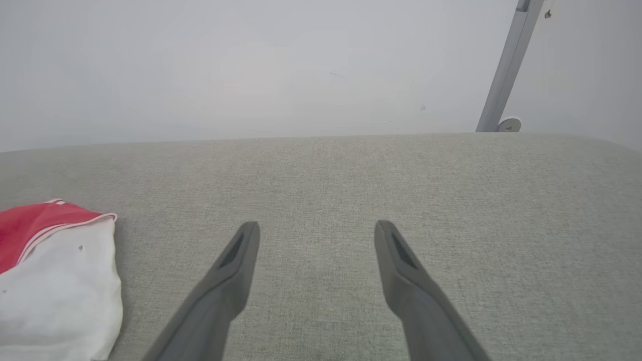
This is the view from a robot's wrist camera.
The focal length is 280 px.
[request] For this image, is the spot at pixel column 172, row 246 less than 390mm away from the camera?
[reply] Yes
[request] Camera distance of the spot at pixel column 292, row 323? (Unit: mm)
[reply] Depth: 189mm.
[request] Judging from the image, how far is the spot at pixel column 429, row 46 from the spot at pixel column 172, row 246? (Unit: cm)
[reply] Approximately 44.6cm.
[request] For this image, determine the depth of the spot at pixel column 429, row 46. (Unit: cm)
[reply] Approximately 44.4cm.
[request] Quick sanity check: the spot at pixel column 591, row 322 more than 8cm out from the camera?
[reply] Yes
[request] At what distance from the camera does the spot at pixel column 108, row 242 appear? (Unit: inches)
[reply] About 8.6in.
